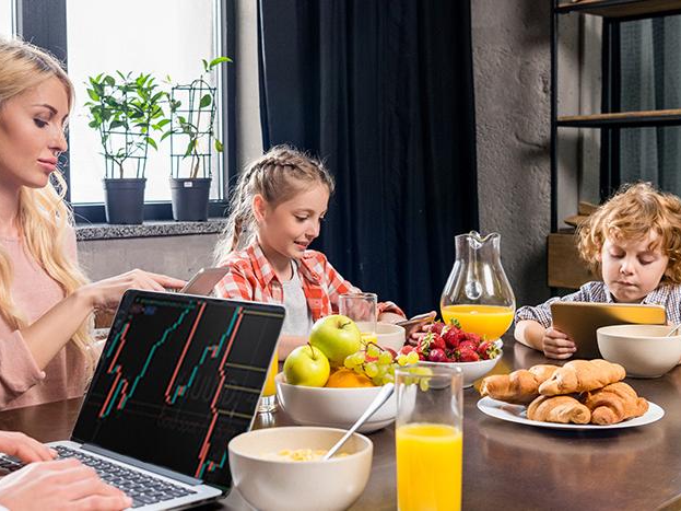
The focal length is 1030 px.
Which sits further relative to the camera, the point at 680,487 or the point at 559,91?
the point at 559,91

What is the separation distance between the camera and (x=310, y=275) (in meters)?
2.52

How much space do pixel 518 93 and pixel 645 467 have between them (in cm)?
278

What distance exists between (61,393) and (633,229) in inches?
50.4

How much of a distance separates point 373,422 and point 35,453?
0.41 m

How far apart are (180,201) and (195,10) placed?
633 mm

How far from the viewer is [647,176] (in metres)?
3.92

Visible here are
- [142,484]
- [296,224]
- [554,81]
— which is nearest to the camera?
[142,484]

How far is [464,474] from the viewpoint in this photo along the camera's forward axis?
1123mm

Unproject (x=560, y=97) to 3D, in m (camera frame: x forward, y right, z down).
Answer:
(3.81, 0.79, -0.57)

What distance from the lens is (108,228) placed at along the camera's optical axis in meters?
2.72

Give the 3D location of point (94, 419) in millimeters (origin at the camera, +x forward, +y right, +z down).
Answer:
(1178, -285, 191)

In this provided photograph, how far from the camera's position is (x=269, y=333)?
1067mm

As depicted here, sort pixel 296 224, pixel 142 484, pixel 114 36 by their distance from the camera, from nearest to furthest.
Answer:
1. pixel 142 484
2. pixel 296 224
3. pixel 114 36

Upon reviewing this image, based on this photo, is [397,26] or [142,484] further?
[397,26]

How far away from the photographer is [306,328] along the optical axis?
239cm

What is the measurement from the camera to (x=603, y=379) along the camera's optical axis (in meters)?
1.37

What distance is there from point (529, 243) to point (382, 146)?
84cm

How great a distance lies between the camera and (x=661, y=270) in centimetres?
235

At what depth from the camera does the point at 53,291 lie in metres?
1.82

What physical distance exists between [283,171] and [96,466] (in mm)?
1397

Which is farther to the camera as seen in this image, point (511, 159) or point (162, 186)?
point (511, 159)

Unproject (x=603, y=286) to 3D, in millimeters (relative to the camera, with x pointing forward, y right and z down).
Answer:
(2459, 609, 71)
